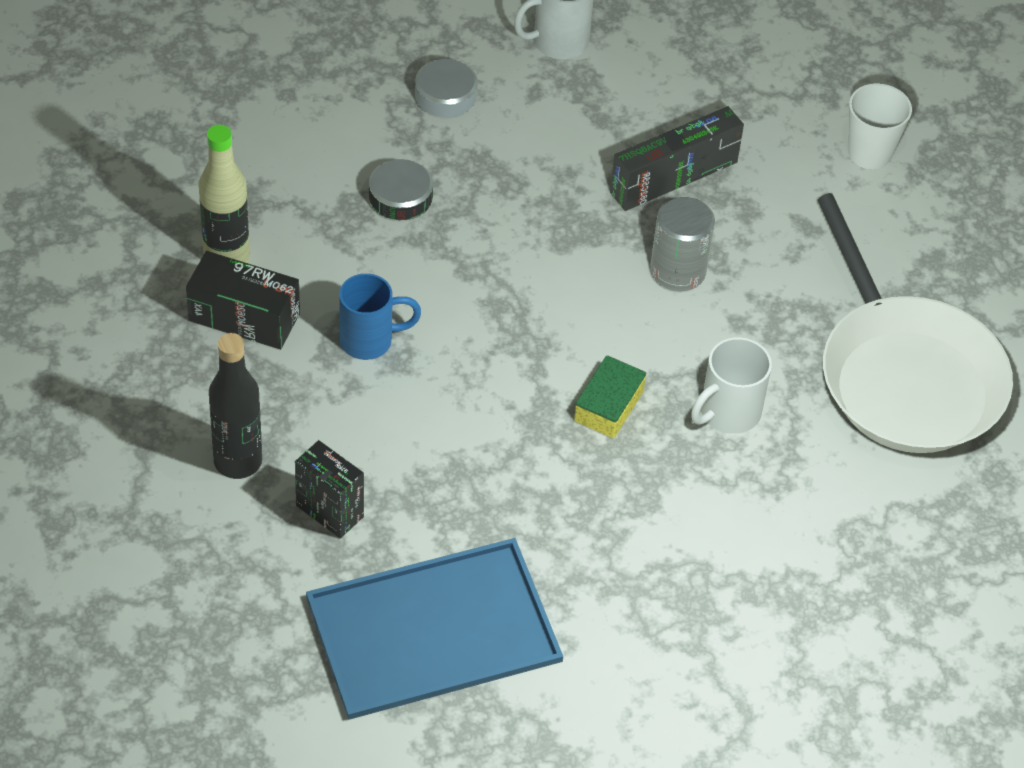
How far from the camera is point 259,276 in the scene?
3.300m

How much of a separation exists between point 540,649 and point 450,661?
107 mm

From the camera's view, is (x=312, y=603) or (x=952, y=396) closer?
(x=312, y=603)

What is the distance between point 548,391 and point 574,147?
0.419 meters

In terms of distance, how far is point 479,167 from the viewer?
3.525 m

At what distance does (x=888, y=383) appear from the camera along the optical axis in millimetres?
3330

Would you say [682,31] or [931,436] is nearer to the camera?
[931,436]

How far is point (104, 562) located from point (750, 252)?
0.952 m

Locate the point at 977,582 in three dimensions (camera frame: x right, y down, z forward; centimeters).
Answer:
(56.2, 24.0, 315.8)

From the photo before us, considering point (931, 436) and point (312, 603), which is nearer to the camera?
point (312, 603)

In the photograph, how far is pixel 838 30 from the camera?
12.188 feet

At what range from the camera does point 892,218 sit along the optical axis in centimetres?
350.5

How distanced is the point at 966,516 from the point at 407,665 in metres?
0.720

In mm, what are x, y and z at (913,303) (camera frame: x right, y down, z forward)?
(517, -104, 3366)

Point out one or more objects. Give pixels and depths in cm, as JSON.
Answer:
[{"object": "cup", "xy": [876, 124], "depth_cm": 357.1}, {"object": "bottle", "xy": [235, 413], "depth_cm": 309.1}]

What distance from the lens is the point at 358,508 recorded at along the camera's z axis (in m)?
3.144

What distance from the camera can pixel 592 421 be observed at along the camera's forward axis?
10.677 ft

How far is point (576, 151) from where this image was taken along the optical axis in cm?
355.1
